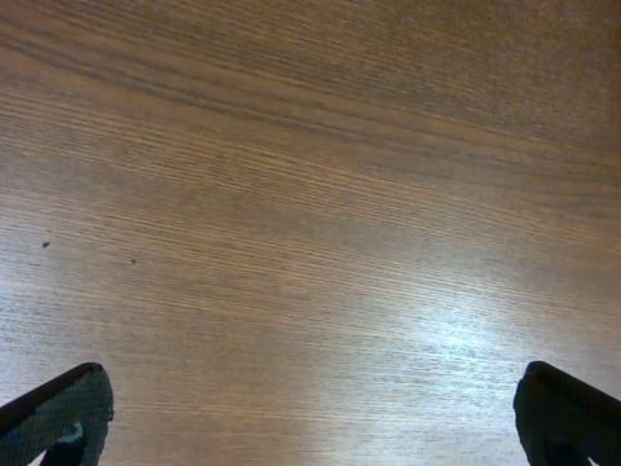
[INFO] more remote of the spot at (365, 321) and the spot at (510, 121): The spot at (365, 321).
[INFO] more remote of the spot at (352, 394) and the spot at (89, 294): The spot at (352, 394).
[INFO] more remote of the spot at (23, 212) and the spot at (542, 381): The spot at (23, 212).
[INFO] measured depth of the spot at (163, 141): 20 cm.
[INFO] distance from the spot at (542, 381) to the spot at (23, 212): 22 cm.
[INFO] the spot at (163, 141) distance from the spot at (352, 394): 19 cm.
